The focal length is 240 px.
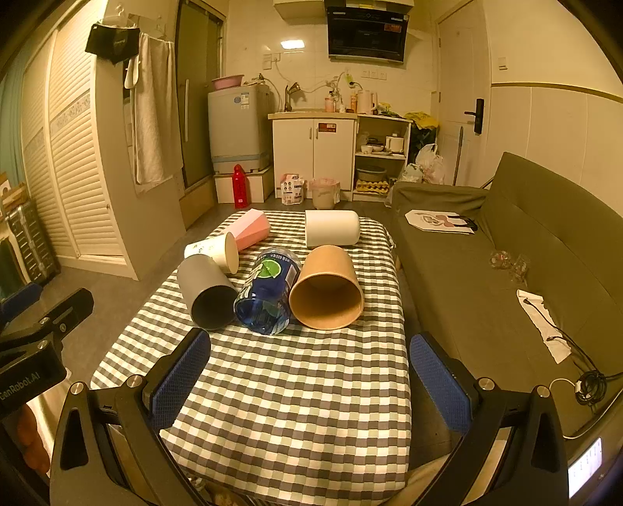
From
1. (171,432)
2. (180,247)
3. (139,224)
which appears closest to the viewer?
(171,432)

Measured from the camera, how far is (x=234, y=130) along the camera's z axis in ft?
5.698

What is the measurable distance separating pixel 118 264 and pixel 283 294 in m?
1.405

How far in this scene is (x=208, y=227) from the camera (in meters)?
1.706

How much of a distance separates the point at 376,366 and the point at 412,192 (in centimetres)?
109.6

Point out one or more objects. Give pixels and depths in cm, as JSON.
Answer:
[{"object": "patterned white cup", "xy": [214, 251], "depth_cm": 35.2}, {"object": "green sofa", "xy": [467, 285], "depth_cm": 67.9}, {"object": "blue plastic bottle", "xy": [269, 295], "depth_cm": 26.8}, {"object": "checkered table", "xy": [304, 389], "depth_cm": 22.8}, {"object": "brown paper cup", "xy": [327, 288], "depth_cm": 35.3}, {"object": "pink cup", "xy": [253, 230], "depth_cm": 45.0}]

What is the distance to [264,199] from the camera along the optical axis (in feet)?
6.863

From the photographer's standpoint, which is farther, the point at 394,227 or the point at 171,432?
the point at 394,227

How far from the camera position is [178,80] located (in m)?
1.178

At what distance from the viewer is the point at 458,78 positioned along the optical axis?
1.225 metres

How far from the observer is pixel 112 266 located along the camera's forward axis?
1135 mm

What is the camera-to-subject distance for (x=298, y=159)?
196.1 cm

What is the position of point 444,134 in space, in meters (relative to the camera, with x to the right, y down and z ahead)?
(1.171, -1.123, 1.677)

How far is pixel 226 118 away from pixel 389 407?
215.4 cm

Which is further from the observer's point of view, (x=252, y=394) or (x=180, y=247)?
(x=180, y=247)

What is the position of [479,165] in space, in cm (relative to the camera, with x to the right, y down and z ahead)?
(110.1, -62.7, 120.0)

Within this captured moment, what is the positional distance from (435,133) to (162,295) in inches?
93.05

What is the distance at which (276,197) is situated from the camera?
217.0cm
